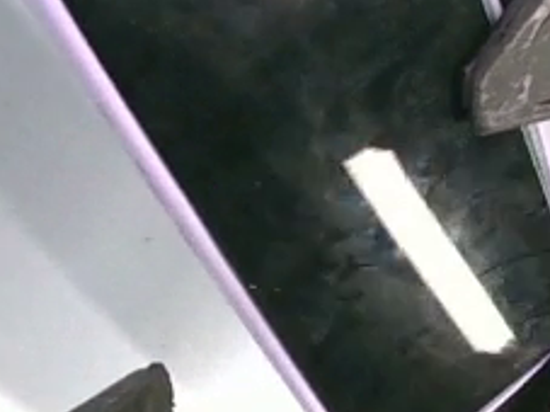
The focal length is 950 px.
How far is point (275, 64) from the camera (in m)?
0.171
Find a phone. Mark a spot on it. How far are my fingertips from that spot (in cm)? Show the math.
Where the fingertips would meet: at (403, 387), depth ~ 14.9 cm
Phone: at (299, 95), depth ~ 17.6 cm
Ahead = object depth - fingertip depth = 17.6 - 14.9 = 2.7 cm
Right of the fingertips ~ -2.0 cm
Down from the fingertips ~ -5.1 cm
Distance = sqrt(ahead**2 + right**2 + down**2) = sqrt(2.7**2 + (-2.0)**2 + (-5.1)**2) = 6.1 cm
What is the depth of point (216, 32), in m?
0.164
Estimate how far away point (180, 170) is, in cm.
16.9
